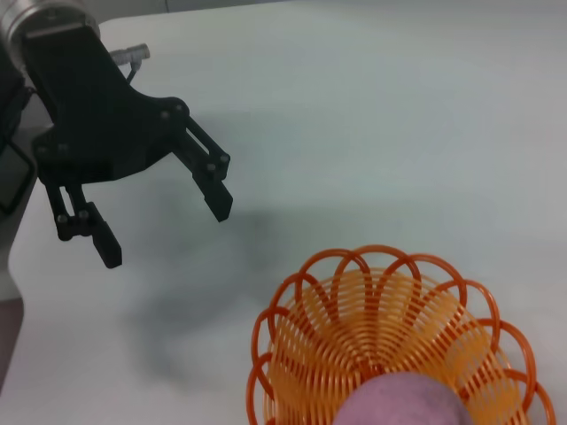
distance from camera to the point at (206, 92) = 51.9cm
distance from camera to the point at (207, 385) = 28.6cm
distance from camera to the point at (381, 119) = 46.3cm
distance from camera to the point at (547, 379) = 27.6cm
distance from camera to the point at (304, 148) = 44.0cm
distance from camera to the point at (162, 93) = 52.3cm
